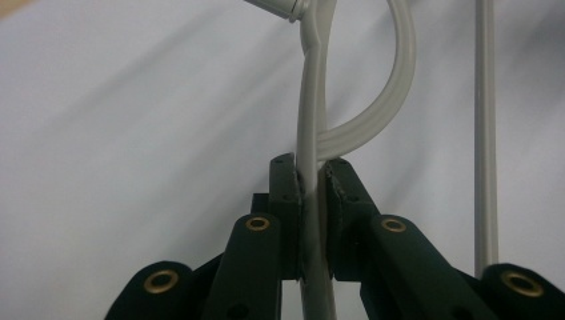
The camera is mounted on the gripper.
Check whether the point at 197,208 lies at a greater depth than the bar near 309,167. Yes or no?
yes
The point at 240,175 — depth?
191 mm
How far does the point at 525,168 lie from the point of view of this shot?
188 mm
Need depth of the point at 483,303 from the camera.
48 mm
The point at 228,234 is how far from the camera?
176 mm
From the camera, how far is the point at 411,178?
188 mm
